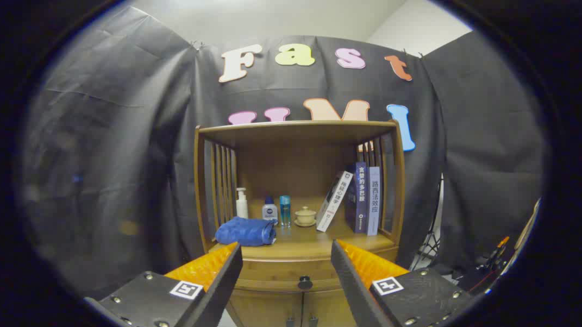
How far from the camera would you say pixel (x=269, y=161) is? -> 34.3 inches
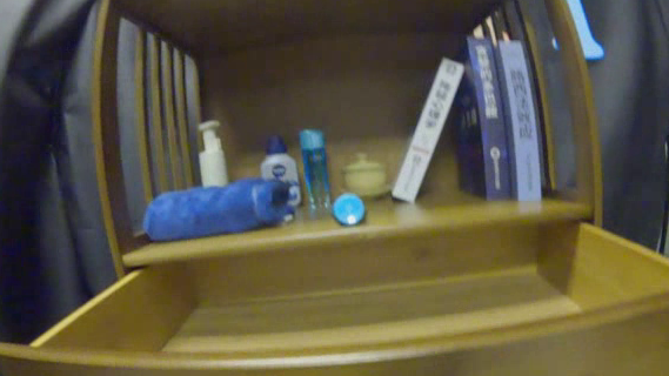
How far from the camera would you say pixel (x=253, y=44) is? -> 27.1 inches
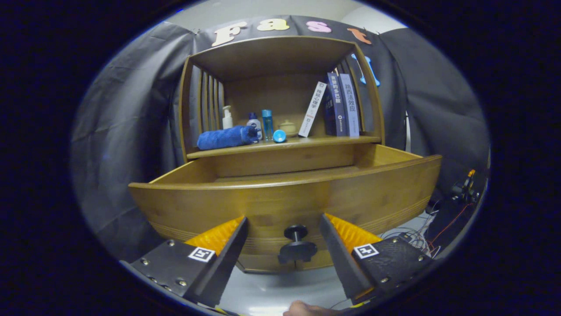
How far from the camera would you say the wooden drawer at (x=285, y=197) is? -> 5.6 inches
